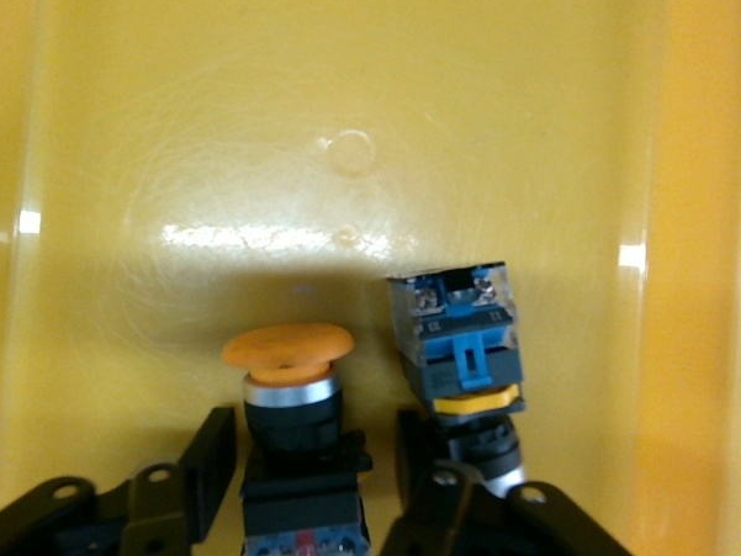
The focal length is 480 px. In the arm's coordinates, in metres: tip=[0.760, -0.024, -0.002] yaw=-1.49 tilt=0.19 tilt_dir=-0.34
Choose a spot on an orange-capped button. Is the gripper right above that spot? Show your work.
Orange-capped button: at (287, 390)
Going straight down, the gripper lands at: (318, 435)
Error right in the image ≈ -0.008 m
Error up in the image ≈ 0.022 m
Image right, in the arm's axes = (cos(yaw), sin(yaw)) = (cos(-1.49), sin(-1.49)) = (0.081, -0.997)
Image up, in the arm's axes = (-sin(yaw), cos(yaw)) = (0.997, 0.081)
Move = error right × image right + error up × image up = -0.008 × (0.081, -0.997) + 0.022 × (0.997, 0.081) = (0.021, 0.010) m
Goal = tip + move = (0.760, -0.024) + (0.021, 0.010) = (0.781, -0.014) m
Distance to move = √(0.021² + 0.010²) = 0.023 m
Lined up (within 0.02 m)? 0.023 ≥ 0.02, so no
